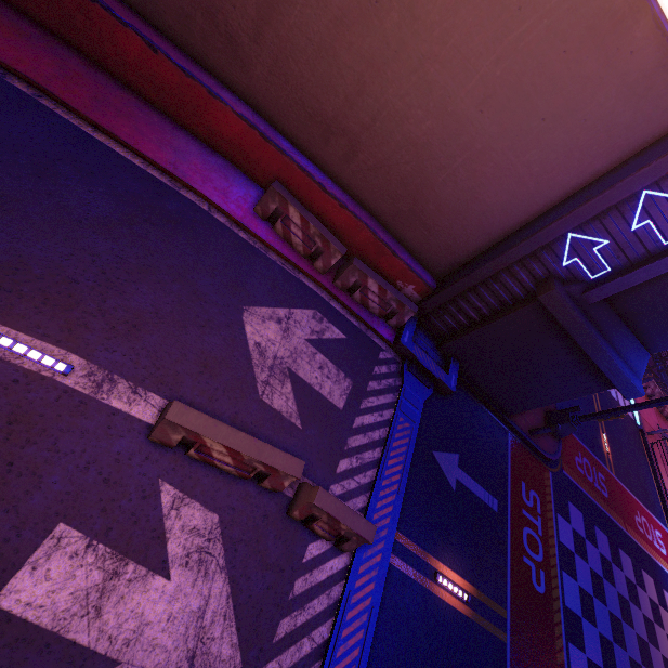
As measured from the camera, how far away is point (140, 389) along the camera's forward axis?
5.83 m

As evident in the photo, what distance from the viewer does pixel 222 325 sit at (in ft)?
23.8

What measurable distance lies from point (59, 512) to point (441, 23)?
10.4 meters

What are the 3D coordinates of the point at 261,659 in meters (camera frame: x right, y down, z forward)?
(-1.11, 4.99, 5.27)

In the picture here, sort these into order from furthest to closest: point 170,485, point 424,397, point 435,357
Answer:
point 435,357 > point 424,397 > point 170,485

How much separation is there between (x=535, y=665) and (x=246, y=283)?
11.8 m

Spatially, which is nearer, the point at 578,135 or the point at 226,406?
the point at 226,406

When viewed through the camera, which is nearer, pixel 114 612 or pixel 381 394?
pixel 114 612

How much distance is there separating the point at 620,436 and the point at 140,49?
87.6 feet

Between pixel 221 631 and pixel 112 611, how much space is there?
1.58m

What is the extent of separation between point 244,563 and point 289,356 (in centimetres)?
401

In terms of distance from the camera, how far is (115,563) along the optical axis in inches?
187

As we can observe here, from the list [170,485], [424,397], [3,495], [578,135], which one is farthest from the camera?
[424,397]

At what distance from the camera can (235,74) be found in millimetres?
8148

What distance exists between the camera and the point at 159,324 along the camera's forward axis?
6.48 meters

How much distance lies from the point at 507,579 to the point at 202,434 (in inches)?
363

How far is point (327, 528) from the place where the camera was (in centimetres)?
641

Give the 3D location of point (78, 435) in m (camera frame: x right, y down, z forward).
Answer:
(-3.74, 1.49, 5.08)

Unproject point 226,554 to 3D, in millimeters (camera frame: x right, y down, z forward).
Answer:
(-1727, 3570, 5579)

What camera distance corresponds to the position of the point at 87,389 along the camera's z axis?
17.7 feet

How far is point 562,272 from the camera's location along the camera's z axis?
8801mm

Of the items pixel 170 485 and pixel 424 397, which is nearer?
pixel 170 485

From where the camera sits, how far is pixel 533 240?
8344 mm
